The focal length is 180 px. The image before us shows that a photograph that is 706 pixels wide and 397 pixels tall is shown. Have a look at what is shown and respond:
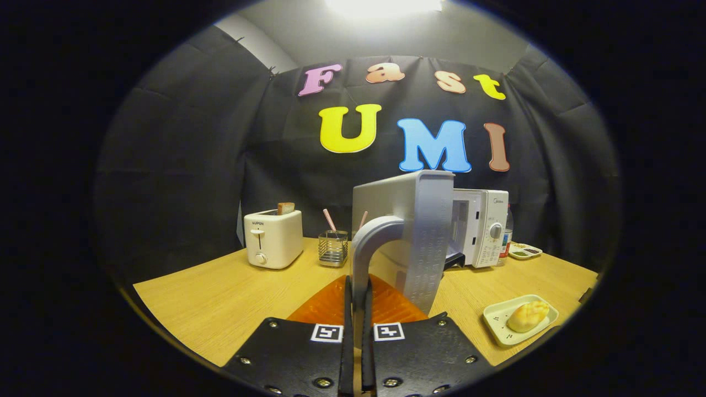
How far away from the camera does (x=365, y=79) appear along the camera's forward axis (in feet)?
2.539

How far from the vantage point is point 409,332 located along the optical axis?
2.29 inches

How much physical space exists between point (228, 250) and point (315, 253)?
1.806ft

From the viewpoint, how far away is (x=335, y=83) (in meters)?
0.800

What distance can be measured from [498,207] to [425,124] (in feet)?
1.888

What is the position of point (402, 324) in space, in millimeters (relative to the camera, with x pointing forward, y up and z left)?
(66, -64, -21)

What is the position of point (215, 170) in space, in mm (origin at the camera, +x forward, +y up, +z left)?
(641, 193, 670)

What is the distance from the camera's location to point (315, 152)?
31.58 inches

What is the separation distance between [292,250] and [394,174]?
530 mm

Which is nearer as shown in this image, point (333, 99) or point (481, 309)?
point (481, 309)

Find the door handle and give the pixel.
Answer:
(368, 248)

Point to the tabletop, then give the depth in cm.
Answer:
[221, 298], 23.9 cm

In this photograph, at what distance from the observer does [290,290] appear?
326 mm

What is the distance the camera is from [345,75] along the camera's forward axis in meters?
0.794

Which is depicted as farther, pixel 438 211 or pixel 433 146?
pixel 433 146

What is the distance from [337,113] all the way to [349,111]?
0.059m

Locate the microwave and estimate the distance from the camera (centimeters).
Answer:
(480, 226), 37.6 centimeters

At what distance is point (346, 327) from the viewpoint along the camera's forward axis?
0.226 ft

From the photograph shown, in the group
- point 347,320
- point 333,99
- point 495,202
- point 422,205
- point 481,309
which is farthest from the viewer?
point 333,99

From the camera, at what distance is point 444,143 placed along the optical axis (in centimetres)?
69.9

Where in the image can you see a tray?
[499,326]

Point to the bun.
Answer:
(528, 315)
